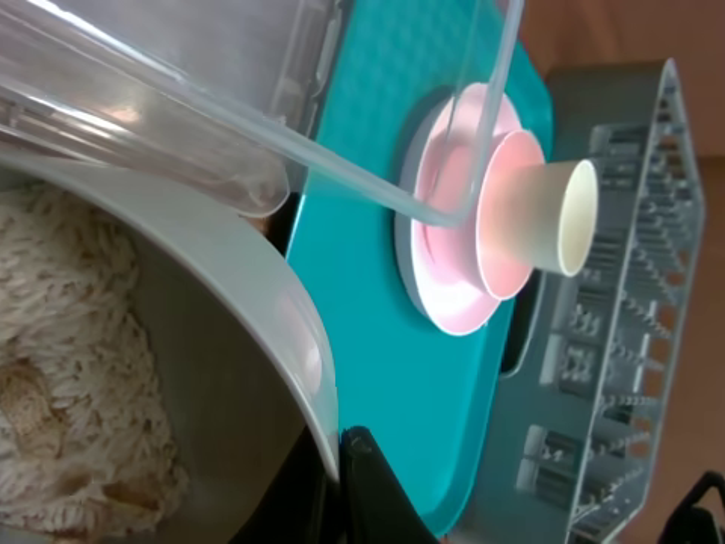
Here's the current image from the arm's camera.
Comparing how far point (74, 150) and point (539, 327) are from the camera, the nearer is point (74, 150).
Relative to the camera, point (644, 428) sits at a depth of 79.2cm.
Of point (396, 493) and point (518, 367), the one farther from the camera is point (518, 367).
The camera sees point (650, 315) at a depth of 70.9cm.
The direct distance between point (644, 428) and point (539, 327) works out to 47.2cm.
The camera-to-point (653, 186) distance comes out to 62.1cm.
